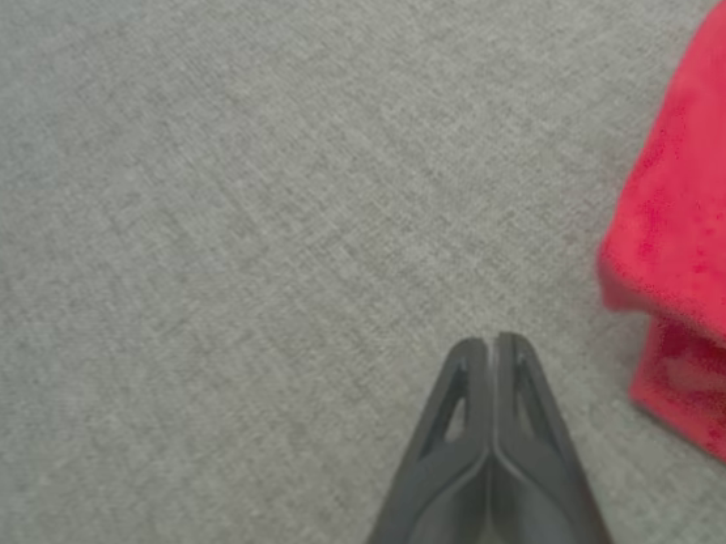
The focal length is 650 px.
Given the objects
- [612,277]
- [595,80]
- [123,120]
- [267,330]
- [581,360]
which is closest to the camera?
[612,277]

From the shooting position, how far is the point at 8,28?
0.210m

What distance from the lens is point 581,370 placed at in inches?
3.86

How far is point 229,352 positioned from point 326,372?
0.75 inches

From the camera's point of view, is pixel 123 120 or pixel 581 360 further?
pixel 123 120

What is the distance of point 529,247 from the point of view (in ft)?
0.377

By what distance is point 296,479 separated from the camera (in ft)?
0.333

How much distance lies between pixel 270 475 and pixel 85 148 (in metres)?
0.100

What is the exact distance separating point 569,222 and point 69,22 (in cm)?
16.1

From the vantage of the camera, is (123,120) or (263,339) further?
(123,120)

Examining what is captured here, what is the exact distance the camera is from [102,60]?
0.186 m

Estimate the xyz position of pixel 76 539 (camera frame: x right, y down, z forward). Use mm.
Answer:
(-44, 42, 108)

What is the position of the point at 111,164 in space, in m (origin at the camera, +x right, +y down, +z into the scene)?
(-0.056, -0.024, 0.159)

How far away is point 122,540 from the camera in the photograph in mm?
105

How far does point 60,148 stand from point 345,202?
7.7 centimetres

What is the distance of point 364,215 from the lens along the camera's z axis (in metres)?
0.130

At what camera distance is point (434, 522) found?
68 mm

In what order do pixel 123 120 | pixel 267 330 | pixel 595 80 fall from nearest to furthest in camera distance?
1. pixel 267 330
2. pixel 595 80
3. pixel 123 120

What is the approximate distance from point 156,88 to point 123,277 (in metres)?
0.059

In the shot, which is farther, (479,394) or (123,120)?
(123,120)

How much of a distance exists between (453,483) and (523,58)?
111mm

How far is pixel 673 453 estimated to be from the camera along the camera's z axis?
8.7cm

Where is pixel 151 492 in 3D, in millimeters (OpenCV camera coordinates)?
(-33, 35, 108)
